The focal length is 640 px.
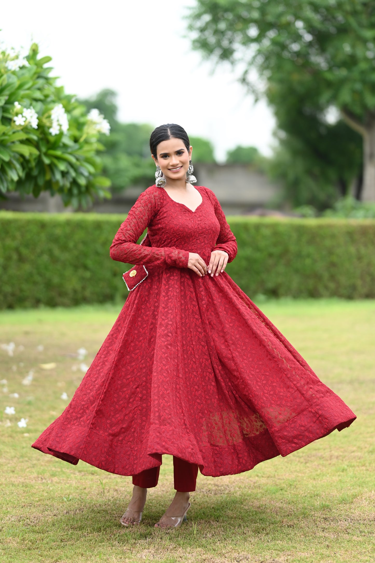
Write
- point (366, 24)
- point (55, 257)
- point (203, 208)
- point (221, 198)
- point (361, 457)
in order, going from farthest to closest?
point (221, 198) → point (366, 24) → point (55, 257) → point (361, 457) → point (203, 208)

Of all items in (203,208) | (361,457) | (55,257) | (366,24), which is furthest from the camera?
(366,24)

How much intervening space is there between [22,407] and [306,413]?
3.01 meters

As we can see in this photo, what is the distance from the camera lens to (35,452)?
4.21 m

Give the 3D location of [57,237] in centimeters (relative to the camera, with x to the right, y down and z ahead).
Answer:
(-242, -82, 1181)

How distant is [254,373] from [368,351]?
5147 millimetres

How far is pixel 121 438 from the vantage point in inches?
110

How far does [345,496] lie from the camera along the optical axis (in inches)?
130

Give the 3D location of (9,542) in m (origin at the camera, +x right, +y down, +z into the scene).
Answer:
(-0.77, 1.14, 2.76)

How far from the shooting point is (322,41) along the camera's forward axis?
20.7 m

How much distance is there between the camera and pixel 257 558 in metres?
2.58

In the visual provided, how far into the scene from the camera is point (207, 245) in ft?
10.3

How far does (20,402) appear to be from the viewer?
5305 millimetres

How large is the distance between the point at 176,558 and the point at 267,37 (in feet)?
66.3

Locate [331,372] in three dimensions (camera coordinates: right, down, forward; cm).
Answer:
(146, 92, 645)

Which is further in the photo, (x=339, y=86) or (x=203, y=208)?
(x=339, y=86)

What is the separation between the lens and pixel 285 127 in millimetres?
25875

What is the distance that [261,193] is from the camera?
3066cm

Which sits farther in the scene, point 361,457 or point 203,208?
point 361,457

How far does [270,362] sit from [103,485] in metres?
1.31

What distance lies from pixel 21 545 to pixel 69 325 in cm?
725

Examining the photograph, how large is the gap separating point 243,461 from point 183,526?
17.4 inches

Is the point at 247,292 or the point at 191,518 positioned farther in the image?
the point at 247,292
